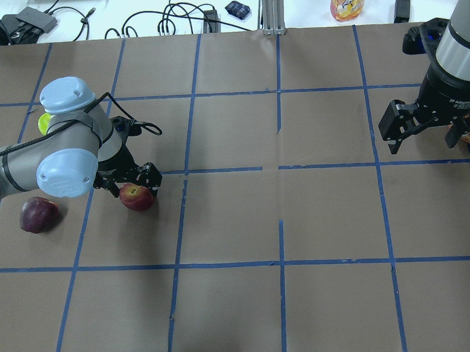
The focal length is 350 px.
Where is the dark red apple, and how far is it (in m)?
(37, 214), 0.797 m
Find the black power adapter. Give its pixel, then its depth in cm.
(401, 7), 115.8 cm
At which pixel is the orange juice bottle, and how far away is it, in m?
(342, 7), 1.146 m
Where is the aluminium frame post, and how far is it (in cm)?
(272, 6), 97.5 cm
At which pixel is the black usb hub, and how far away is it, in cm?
(33, 18), 123.5 cm
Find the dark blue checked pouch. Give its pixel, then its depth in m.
(239, 10), 1.208 m
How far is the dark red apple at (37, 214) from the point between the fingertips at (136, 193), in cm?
22.5
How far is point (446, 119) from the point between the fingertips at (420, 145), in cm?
7.9
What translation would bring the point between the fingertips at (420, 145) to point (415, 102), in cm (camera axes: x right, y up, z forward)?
-4.2, 5.1, -8.3
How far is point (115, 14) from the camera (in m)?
1.267
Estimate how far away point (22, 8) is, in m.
1.291
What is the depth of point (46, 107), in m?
0.546
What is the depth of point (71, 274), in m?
0.801
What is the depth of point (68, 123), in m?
0.540
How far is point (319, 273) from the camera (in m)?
0.773
